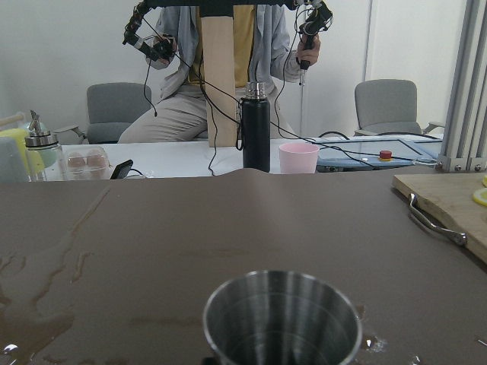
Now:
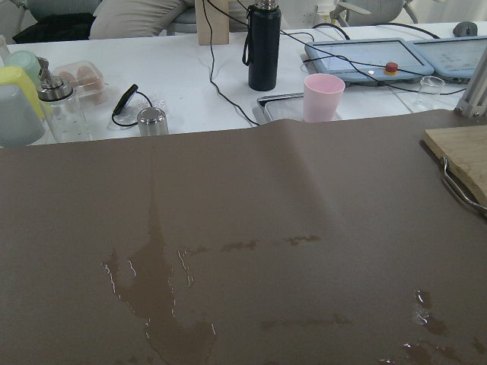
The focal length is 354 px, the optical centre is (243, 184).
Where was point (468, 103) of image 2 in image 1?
[446, 157]
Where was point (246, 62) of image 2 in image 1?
[240, 148]
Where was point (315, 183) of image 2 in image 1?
[260, 212]
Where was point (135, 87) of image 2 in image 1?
[130, 161]
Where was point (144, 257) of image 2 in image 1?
[43, 257]
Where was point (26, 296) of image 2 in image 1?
out of view
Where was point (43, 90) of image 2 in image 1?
[31, 137]
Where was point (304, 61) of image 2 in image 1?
hidden
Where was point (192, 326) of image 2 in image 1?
[50, 315]
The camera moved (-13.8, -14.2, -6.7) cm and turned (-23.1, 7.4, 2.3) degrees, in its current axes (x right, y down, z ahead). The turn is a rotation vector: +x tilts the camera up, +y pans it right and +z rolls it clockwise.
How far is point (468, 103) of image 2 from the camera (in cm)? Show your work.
Match in image 1: (446, 157)
Lens distortion: small
Corrected for the turn = (446, 157) rotated by (23.1, -7.4, -2.3) degrees = (405, -1)
Parallax in y = -1 - 103 = -104 px
Pixels from centre = -1 - 184 = -185 px
Depth = (focal length * move down - pixels from centre * move ahead) / parallax = (354 * (-14.2) - (-185) * (-6.7)) / (-104) = (-5026.8 - 1239.5) / (-104) = -6266.3 / (-104) = 60.3 cm
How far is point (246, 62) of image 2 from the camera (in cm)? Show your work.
Match in image 1: (240, 148)
Lens distortion: small
Corrected for the turn = (240, 148) rotated by (23.1, -7.4, -2.3) degrees = (185, -12)
Parallax in y = -12 - 62 = -74 px
Pixels from centre = -12 - 184 = -196 px
Depth = (focal length * move down - pixels from centre * move ahead) / parallax = (354 * (-14.2) - (-196) * (-6.7)) / (-74) = (-5026.8 - 1313.2) / (-74) = -6340 / (-74) = 85.7 cm
